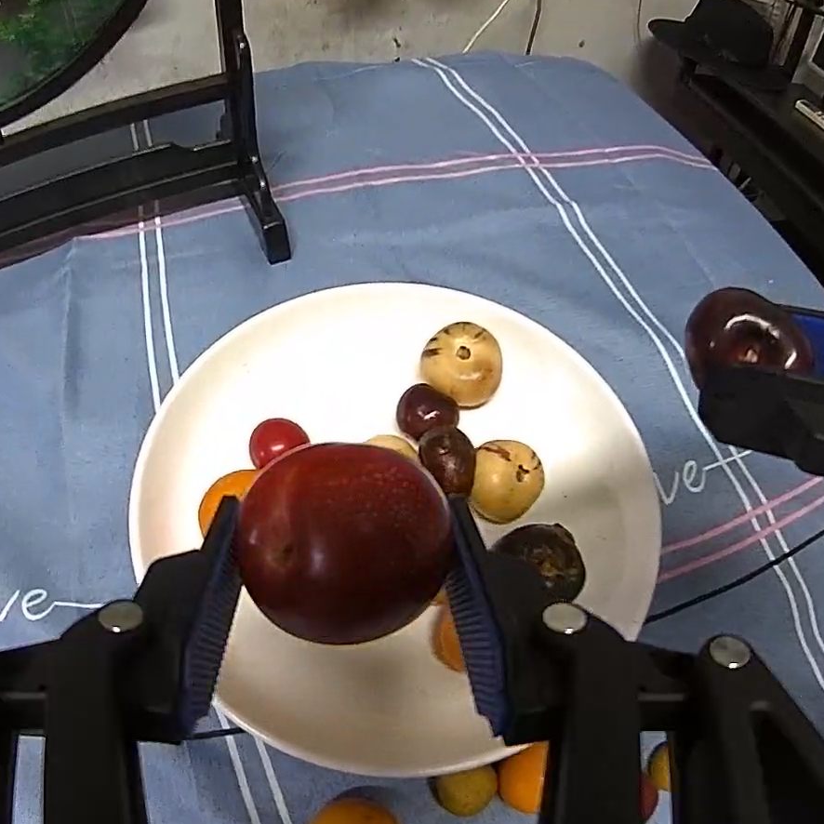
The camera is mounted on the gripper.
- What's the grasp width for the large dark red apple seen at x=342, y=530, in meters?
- 0.039m
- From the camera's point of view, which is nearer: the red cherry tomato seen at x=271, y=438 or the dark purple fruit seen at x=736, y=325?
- the dark purple fruit
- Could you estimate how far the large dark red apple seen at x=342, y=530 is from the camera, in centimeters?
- 9.3cm
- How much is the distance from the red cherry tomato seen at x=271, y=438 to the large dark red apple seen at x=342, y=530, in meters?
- 0.182m
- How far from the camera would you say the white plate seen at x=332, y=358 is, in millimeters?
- 321mm
